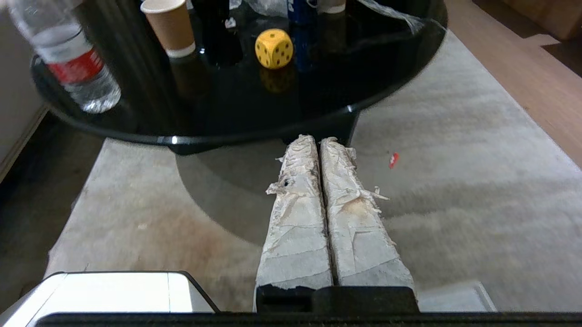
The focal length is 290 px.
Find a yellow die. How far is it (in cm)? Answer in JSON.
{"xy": [273, 46], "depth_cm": 48.2}
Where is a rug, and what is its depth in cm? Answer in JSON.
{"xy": [482, 185], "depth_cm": 80.7}
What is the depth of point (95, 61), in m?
0.440
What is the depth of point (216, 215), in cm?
81.8
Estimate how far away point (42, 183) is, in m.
0.956
